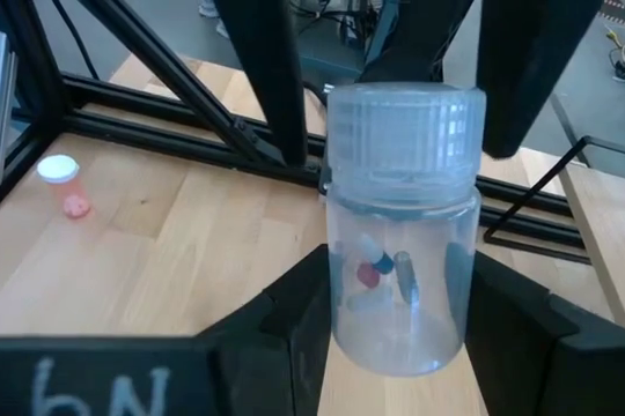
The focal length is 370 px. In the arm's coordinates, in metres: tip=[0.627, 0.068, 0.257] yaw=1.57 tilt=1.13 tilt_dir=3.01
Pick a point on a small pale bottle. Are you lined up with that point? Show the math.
Small pale bottle: pixel (57, 166)
Spot straight below the gripper: (390, 268)
Error right in the picture ≈ -0.226 m
Error up in the picture ≈ 0.177 m
Picture right, in the arm's axes = (cos(yaw), sin(yaw)) = (cos(1.57), sin(1.57)) = (0.001, 1.000)
Picture up, in the arm's axes = (-sin(yaw), cos(yaw)) = (-1.000, 0.001)
Move = error right * picture right + error up * picture up = -0.226 * (0.001, 1.000) + 0.177 * (-1.000, 0.001) = (-0.177, -0.226) m
Target = tip + move = (0.627, 0.068) + (-0.177, -0.226) = (0.450, -0.158) m
Distance to move = sqrt((-0.177)^2 + (-0.226)^2) = 0.287 m
Lined up (within 0.02 m)? 0.287 >= 0.02, so no
